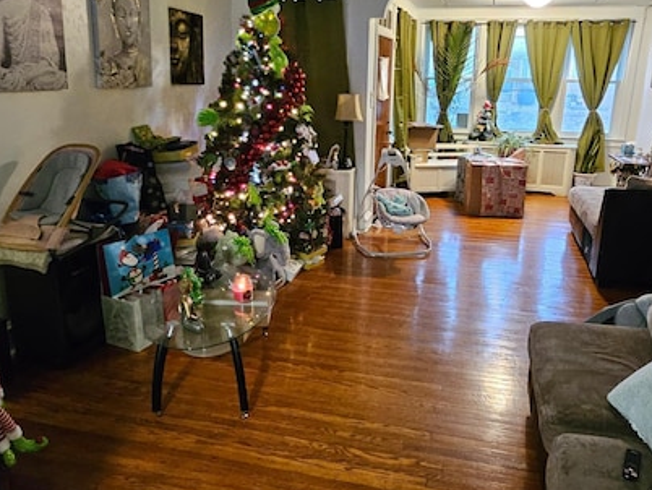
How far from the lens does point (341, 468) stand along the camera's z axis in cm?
228

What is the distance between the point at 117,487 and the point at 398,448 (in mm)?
1127

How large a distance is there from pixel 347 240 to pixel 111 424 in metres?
3.13

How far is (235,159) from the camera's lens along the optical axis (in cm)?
395

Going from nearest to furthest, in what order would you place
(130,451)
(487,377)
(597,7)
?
(130,451), (487,377), (597,7)

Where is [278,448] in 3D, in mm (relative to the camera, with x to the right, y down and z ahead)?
(-200, 864, 2401)

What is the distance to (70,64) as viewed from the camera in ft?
10.8

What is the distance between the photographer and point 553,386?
211 centimetres

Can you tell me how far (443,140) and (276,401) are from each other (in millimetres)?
6001

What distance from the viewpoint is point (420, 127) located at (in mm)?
7184

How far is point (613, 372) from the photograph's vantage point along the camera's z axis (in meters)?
2.14

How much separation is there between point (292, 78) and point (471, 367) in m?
2.39

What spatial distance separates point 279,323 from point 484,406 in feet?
4.68

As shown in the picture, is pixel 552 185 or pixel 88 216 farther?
pixel 552 185

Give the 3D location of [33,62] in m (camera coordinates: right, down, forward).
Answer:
(-1.57, -0.99, 3.02)

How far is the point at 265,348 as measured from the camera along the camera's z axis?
3.29 metres

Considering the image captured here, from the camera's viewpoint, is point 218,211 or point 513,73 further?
point 513,73

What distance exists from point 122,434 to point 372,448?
110 cm

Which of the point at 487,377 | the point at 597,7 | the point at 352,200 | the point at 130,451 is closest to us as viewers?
the point at 130,451

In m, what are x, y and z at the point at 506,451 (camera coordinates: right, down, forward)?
(0.78, 0.88, 2.37)

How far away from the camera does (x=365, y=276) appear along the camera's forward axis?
4.43 meters

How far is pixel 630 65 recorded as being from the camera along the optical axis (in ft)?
23.6

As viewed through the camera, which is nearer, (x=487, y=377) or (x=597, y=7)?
(x=487, y=377)
